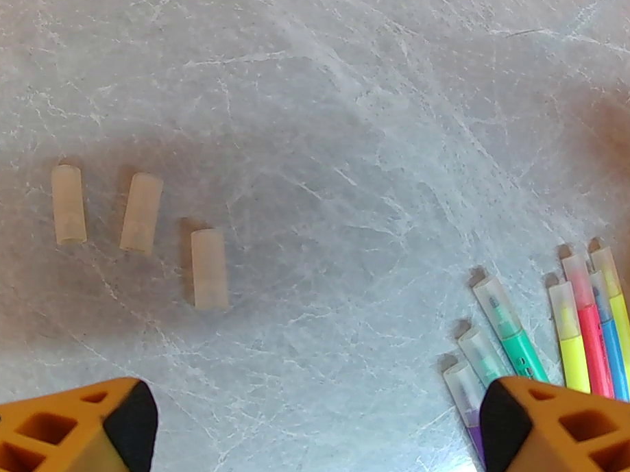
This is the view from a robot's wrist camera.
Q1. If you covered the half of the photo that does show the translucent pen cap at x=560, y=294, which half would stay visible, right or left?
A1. left

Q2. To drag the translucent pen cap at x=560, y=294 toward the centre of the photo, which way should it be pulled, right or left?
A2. left

